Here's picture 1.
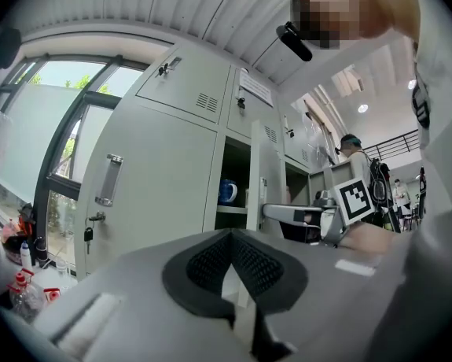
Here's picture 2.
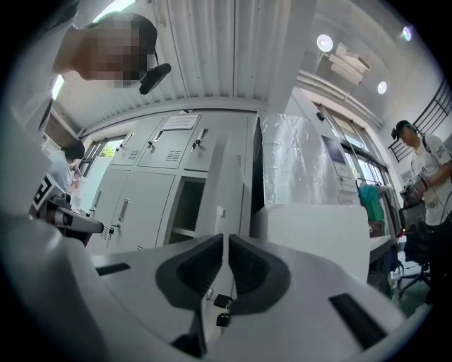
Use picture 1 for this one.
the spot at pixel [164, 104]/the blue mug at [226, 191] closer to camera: The spot at pixel [164, 104].
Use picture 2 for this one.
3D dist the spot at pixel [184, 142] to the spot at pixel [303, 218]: 62.1 centimetres.
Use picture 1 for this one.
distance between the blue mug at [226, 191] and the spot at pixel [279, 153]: 27.8 centimetres.
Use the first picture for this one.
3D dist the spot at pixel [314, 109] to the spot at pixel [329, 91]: 105.9 centimetres.
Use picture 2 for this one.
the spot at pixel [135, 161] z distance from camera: 47.5 centimetres.
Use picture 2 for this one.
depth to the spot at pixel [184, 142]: 51.3 centimetres.
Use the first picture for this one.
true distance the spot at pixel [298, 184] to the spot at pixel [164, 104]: 76.3 centimetres.
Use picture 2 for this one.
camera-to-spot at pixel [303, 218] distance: 30.7 centimetres.
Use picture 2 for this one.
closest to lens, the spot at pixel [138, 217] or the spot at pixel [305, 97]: The spot at pixel [138, 217].
